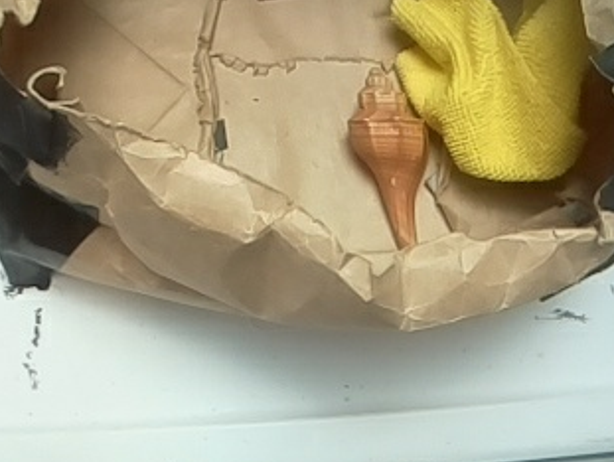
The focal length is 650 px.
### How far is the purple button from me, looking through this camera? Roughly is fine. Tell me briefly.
This image doesn't seem to have a purple button in it.

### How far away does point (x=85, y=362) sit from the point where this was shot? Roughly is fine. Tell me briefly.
Close to 0.27 meters.

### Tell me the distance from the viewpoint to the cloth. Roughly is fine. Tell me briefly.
It's 0.27 meters away.

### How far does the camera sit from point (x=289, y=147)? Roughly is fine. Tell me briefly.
It's about 0.29 meters away.

